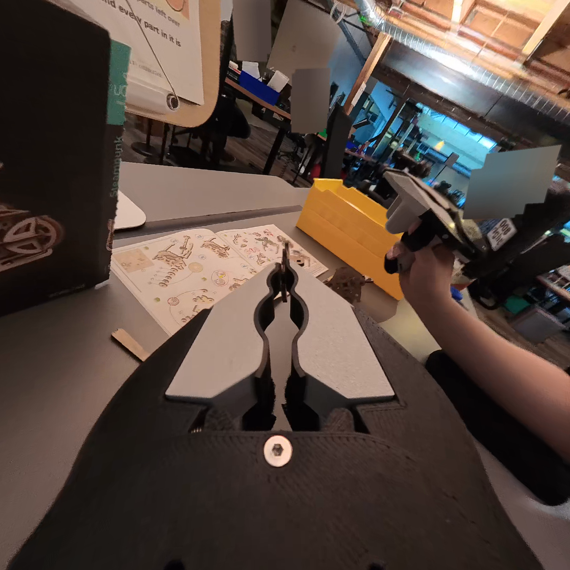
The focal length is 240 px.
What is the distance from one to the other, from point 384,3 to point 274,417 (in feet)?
23.892

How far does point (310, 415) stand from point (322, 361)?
0.161 meters

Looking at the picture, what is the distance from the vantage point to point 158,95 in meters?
0.193

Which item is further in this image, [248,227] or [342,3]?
[342,3]

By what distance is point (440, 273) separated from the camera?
0.319 metres

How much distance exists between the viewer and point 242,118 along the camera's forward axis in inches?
106.18

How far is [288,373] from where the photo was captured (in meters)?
0.229

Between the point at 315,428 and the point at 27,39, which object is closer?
the point at 27,39

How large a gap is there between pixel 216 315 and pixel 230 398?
0.035m

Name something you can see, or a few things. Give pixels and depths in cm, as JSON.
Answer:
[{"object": "dark box", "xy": [52, 172], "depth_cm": 12.6}, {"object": "open instruction booklet", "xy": [197, 271], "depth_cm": 26.3}, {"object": "yellow bin", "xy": [345, 228], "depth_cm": 46.8}]

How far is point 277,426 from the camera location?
189 mm

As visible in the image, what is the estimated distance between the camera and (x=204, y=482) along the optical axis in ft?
0.151

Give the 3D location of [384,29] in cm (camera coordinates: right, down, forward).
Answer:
(190.0, -490.4, 459.0)

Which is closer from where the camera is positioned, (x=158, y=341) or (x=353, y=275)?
(x=158, y=341)

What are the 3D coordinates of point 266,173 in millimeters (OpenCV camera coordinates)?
(-258, -1531, 3275)

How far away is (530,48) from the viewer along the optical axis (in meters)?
3.600

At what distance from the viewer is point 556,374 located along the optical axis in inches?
11.89

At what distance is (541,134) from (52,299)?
23.036ft
